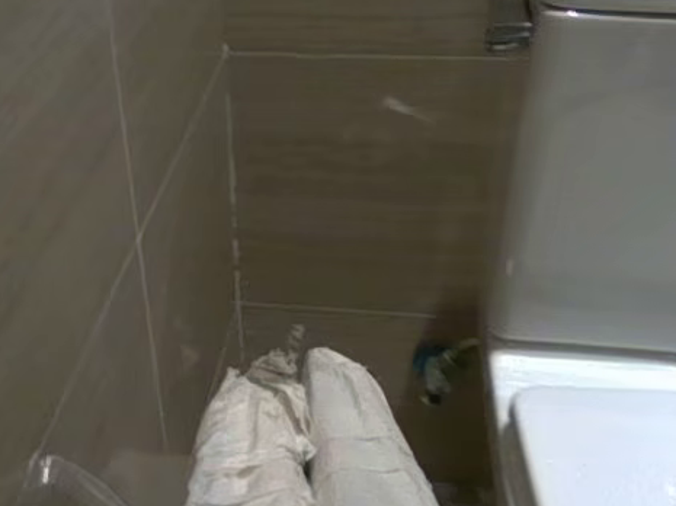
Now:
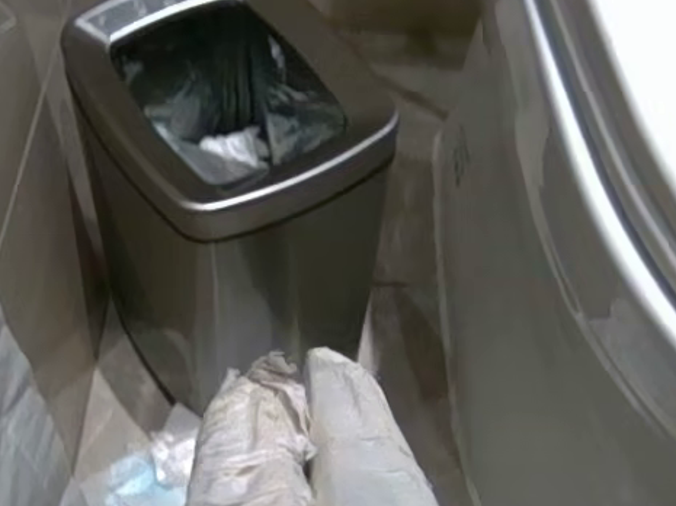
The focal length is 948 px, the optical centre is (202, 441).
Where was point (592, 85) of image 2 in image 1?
out of view
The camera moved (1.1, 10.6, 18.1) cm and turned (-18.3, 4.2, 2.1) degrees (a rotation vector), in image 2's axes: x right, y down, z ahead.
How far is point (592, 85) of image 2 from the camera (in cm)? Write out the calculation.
In image 1: out of view, so can't triangulate
Depth ≈ 42.4 cm
